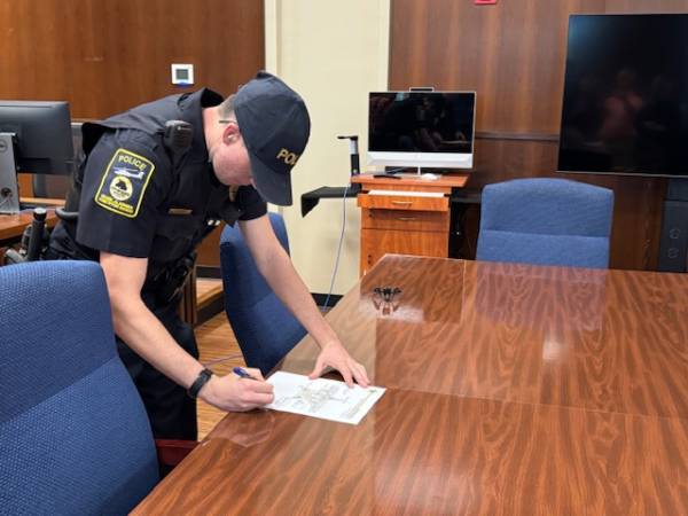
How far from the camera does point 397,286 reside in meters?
2.18

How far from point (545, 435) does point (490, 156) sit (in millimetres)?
3133

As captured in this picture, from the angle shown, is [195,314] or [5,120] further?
[195,314]

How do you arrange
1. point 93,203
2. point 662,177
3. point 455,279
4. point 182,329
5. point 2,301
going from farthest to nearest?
point 662,177 > point 455,279 > point 182,329 > point 93,203 > point 2,301

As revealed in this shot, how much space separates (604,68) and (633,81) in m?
0.16

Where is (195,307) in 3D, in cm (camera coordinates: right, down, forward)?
(-81, 27, 387)

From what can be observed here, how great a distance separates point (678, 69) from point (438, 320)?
2.49 m

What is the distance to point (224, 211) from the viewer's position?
1.68m

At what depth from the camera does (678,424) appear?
126 cm

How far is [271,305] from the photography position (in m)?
1.86

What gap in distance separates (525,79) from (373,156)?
98cm

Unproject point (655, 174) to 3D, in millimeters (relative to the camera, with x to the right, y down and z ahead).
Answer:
(1608, -429, 3660)

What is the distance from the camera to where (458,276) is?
2309 millimetres

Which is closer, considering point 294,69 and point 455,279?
point 455,279

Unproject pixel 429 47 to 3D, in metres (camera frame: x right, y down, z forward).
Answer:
(0.50, -1.24, 4.16)

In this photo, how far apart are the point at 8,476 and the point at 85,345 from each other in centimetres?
25

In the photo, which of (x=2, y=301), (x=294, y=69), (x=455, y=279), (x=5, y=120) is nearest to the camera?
(x=2, y=301)

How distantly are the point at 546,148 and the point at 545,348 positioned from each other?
2.68 metres

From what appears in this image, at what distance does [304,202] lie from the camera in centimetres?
394

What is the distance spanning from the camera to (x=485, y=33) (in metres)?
4.07

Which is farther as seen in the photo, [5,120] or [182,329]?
[5,120]

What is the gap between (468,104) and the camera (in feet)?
12.5

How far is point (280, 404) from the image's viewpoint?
1312 millimetres
